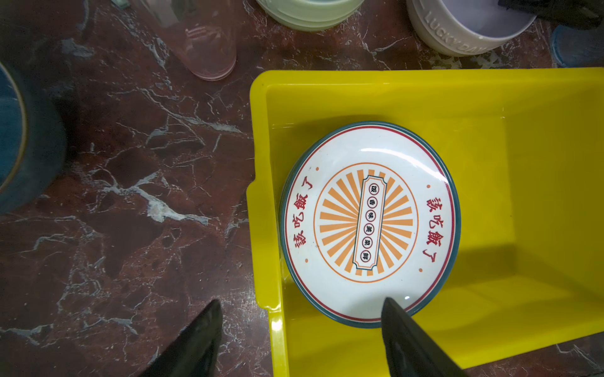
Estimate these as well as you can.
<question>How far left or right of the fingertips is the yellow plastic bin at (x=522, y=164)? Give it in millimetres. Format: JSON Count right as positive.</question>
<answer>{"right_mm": 305}</answer>
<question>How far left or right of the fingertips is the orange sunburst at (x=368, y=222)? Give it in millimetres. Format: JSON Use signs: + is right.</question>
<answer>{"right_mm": 77}</answer>
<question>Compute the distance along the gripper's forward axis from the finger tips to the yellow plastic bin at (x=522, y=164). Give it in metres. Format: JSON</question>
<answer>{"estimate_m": 0.206}</answer>
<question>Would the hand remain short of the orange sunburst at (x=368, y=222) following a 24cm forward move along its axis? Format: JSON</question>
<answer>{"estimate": false}</answer>
